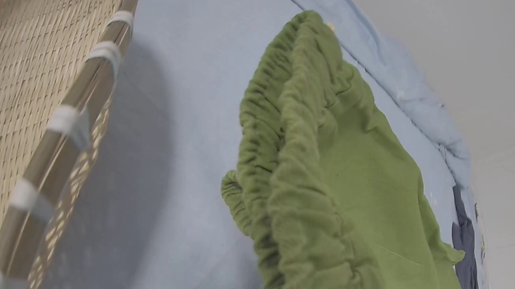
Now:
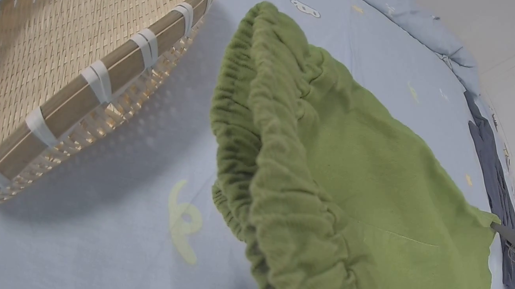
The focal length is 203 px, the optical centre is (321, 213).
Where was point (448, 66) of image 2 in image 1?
[443, 156]
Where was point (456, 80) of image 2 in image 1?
[447, 171]
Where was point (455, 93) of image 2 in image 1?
[444, 191]
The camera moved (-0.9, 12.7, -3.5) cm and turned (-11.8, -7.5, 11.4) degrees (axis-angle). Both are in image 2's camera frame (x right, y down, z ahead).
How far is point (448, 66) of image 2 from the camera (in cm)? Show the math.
Same point in image 1: (443, 156)
Lens distortion: too large to triangulate
Depth by eye ~ 62.2 cm
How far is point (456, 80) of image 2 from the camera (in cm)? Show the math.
Same point in image 1: (447, 171)
Lens distortion: too large to triangulate
Depth by eye ~ 61.3 cm
